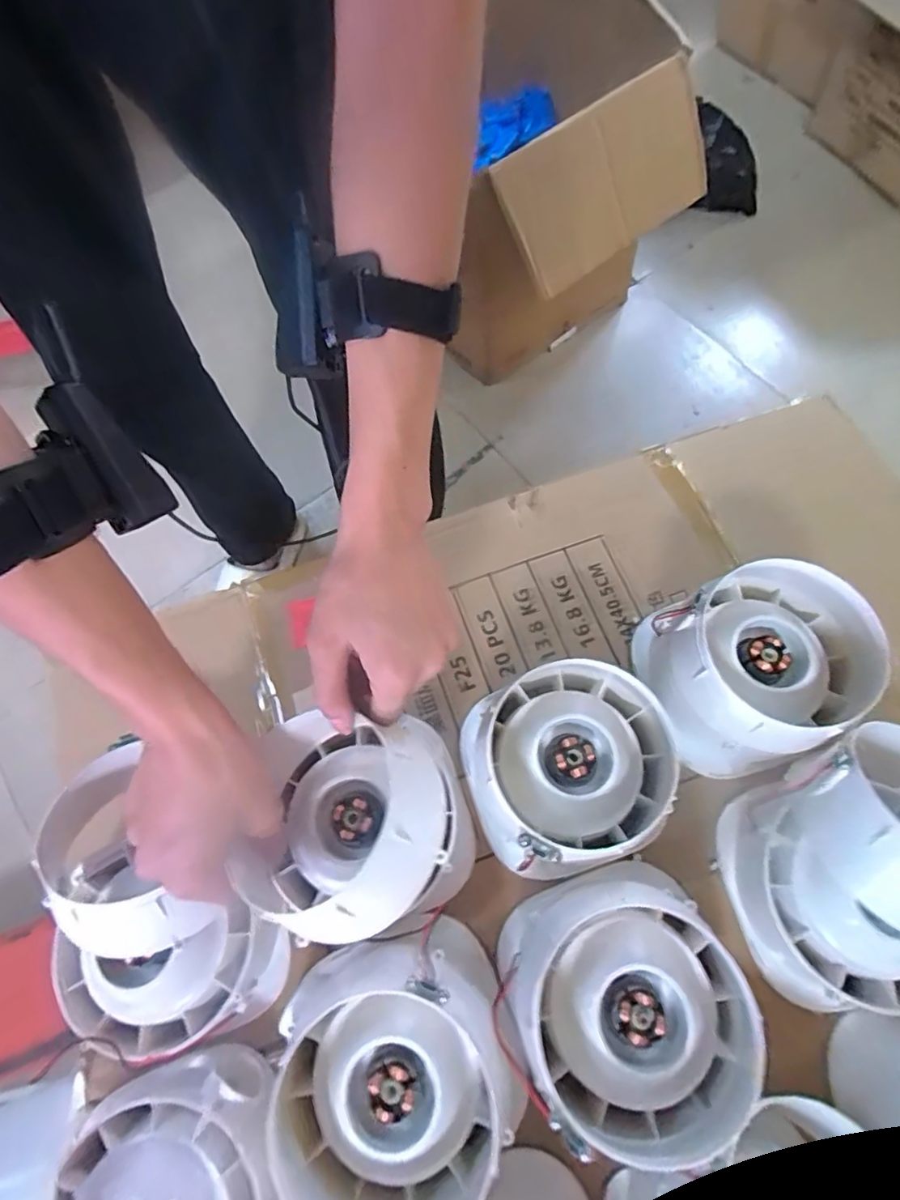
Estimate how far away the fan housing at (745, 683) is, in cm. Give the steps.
Opposite edges: (668, 717), (874, 609)
Actual size ≈ 16.3 cm
Size in the image = √((874 − 668)² + (717 − 609)²) = 233 px
Focal length ≈ 580 px
Depth = focal length × actual size ÷ size in the image = 580 × 16.3 ÷ 233 = 40.6 cm
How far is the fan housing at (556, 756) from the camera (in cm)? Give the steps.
Opposite edges: (568, 659), (568, 878)
Actual size ≈ 14.8 cm
Size in the image = 878 − 659 = 219 px
Depth = focal length × actual size ÷ size in the image = 580 × 14.8 ÷ 219 = 39.2 cm
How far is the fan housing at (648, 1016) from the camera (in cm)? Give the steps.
Opposite edges: (634, 861), (636, 1170)
Actual size ≈ 18.1 cm
Size in the image = √((636 − 634)² + (1170 − 861)²) = 309 px
Depth = focal length × actual size ÷ size in the image = 580 × 18.1 ÷ 309 = 34.0 cm
